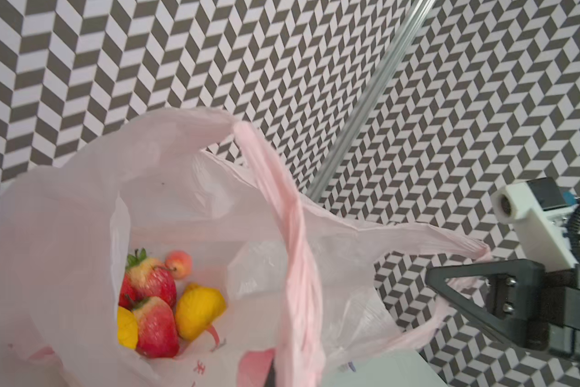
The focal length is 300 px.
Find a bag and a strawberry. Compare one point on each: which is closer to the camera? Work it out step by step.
Bag: at (311, 298), depth ≈ 8.8 cm
Strawberry: at (159, 338), depth ≈ 32.6 cm
Compare the depths: 8.8 < 32.6
Answer: bag
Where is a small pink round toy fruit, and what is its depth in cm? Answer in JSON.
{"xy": [177, 262], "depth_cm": 35.3}
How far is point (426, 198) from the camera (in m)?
0.700
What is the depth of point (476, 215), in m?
0.639
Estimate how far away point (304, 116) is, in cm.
68.2
